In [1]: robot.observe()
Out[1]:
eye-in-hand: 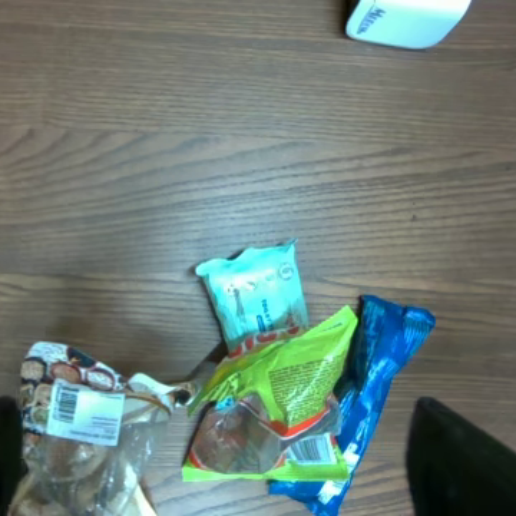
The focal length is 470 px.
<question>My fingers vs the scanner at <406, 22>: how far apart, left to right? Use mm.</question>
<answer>165 millimeters right</answer>
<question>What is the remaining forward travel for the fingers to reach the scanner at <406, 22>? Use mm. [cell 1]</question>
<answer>365 millimeters</answer>
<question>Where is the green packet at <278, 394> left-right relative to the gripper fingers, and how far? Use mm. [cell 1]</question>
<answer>48 millimeters right</answer>
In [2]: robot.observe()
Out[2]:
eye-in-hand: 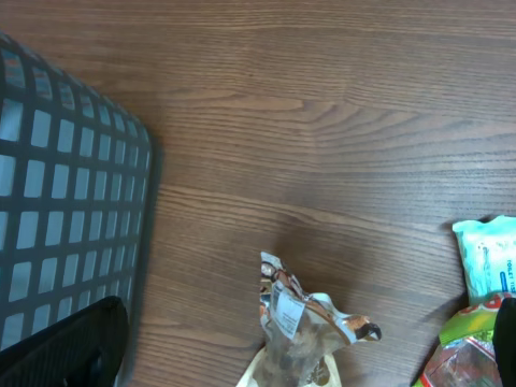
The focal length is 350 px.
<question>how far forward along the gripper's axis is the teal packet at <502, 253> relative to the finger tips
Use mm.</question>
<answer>197 millimeters</answer>
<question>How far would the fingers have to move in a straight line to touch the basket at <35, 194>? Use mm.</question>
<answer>240 millimeters</answer>
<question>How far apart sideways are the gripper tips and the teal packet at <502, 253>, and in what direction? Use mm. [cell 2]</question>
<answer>184 millimeters right</answer>
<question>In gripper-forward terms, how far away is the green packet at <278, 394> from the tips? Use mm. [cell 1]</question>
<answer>174 millimeters</answer>
